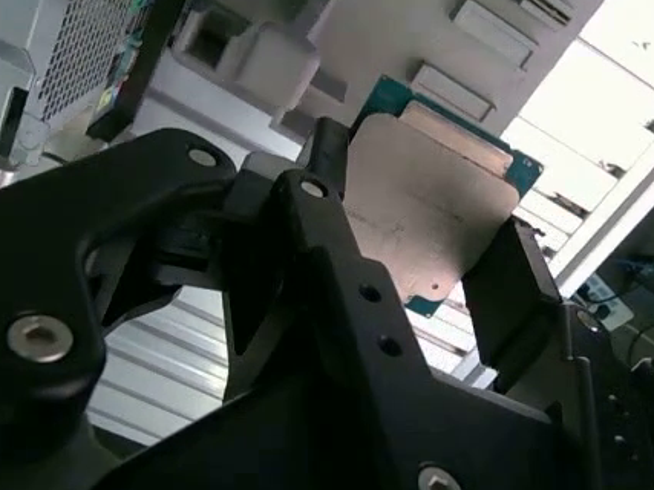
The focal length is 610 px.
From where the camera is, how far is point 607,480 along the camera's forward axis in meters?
0.074

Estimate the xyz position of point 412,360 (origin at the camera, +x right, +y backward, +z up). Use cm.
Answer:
(1.1, -7.7, -1.5)

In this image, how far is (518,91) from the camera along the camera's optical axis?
38.8cm

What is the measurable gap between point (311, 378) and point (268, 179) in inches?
1.95

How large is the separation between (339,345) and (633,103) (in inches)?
15.51

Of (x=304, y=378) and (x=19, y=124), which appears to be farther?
(x=19, y=124)

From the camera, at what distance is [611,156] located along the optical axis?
1.355ft

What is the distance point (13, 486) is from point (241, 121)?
38.4 centimetres

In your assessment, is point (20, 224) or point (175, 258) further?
point (175, 258)

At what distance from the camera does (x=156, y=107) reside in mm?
426

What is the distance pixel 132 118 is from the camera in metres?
0.416

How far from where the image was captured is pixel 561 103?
1.302 ft

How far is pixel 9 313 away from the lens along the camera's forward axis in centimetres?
6.5

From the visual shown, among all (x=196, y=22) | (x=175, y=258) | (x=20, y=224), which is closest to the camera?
(x=20, y=224)

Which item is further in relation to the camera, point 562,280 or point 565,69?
point 562,280

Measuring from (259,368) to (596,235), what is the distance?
41.3cm

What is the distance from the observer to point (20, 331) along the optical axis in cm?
6.3

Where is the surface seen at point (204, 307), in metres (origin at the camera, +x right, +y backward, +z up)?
(-0.100, -0.514, -0.051)

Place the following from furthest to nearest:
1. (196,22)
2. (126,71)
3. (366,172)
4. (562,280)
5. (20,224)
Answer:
1. (562,280)
2. (126,71)
3. (196,22)
4. (366,172)
5. (20,224)

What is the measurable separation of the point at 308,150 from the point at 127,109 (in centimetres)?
31.3

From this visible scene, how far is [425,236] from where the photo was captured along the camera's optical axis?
147mm

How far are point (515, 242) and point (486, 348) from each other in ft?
0.084

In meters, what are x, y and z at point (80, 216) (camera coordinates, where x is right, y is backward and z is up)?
(-0.032, -0.081, 0.004)
